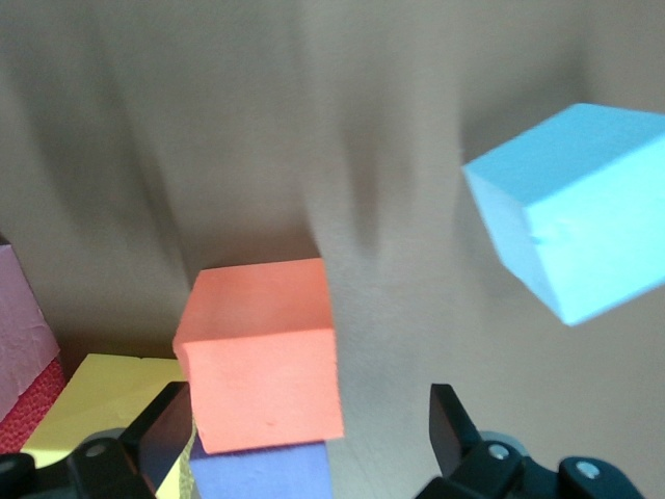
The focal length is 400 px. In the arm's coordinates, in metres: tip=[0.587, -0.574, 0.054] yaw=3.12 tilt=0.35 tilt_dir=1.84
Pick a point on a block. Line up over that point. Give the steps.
Block: at (262, 355)
Spot straight below the gripper: (310, 406)
Offset right in the picture ≈ -0.017 m
Offset up in the picture ≈ 0.031 m
Picture right, in the arm's axes = (cos(yaw), sin(yaw)) = (cos(3.12), sin(3.12)) = (-1.000, 0.022)
Picture up, in the arm's axes = (-sin(yaw), cos(yaw)) = (-0.022, -1.000)
Move = offset right × picture right + offset up × picture up = -0.017 × (-1.000, 0.022) + 0.031 × (-0.022, -1.000) = (0.016, -0.031) m
Goal = tip + move = (0.587, -0.574) + (0.016, -0.031) = (0.603, -0.605) m
Distance to move = √(0.016² + (-0.031)²) = 0.035 m
Already lined up (within 0.02 m)? 0.035 ≥ 0.02, so no
